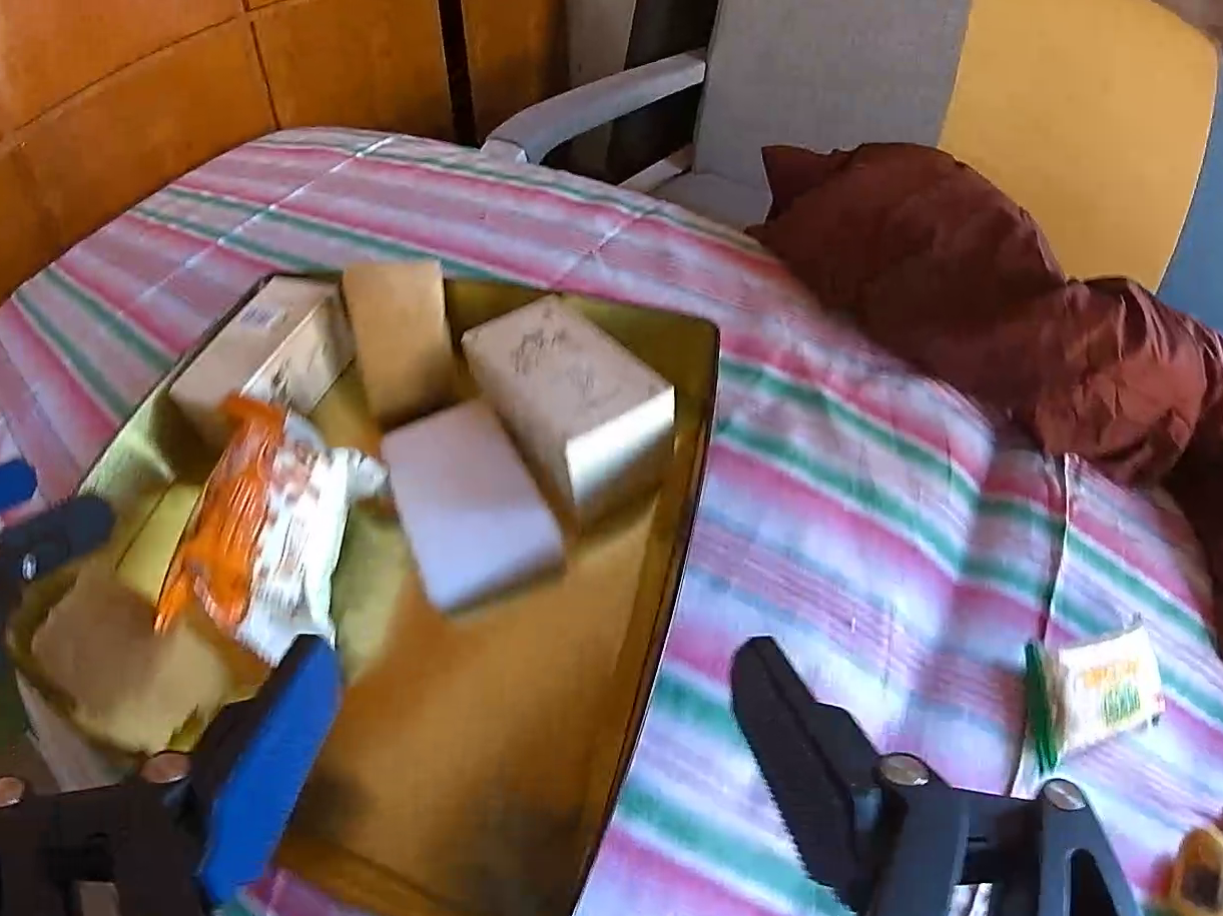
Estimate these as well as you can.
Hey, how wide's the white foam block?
About 5.8 centimeters
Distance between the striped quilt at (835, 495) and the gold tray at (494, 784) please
About 20.3 centimeters
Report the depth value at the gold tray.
About 21.0 centimeters
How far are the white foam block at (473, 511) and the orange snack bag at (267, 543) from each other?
About 8.5 centimeters
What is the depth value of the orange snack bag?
About 21.5 centimeters
